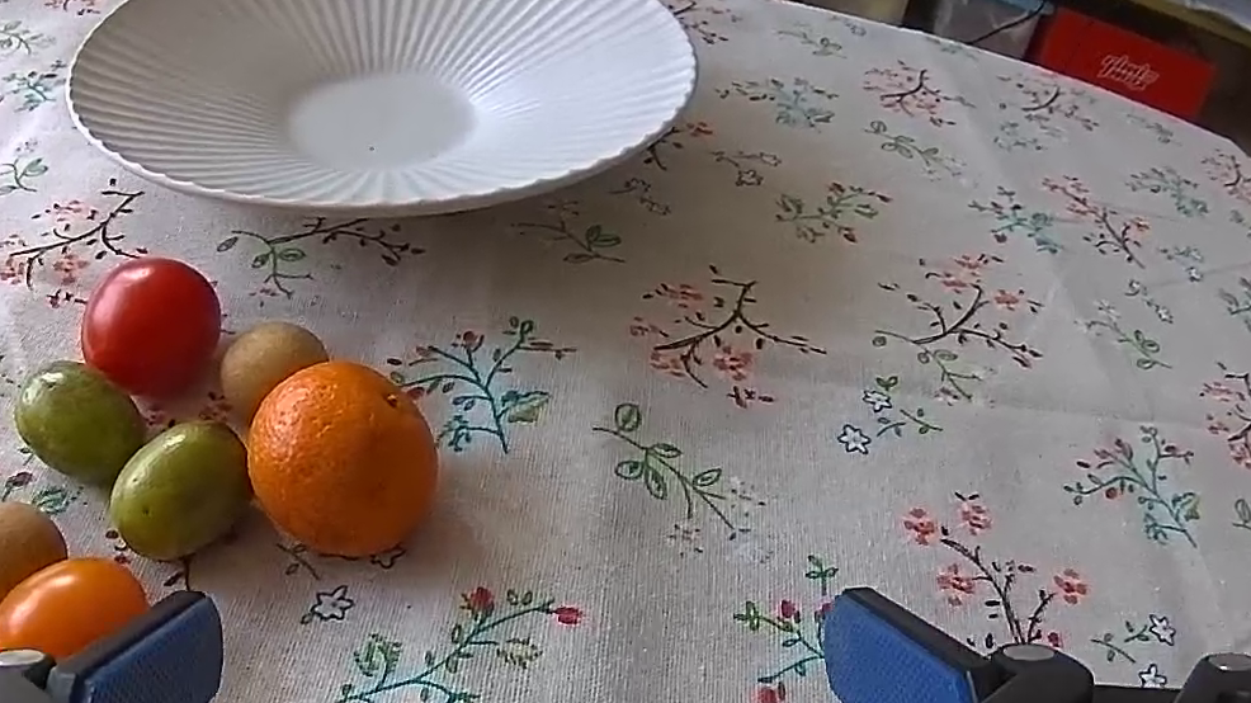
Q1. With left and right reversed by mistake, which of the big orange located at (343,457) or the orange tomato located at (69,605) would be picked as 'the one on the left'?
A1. The big orange.

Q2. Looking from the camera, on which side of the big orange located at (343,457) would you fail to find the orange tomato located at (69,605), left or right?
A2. Right.

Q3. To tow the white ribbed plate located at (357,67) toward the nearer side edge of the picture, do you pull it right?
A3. No.

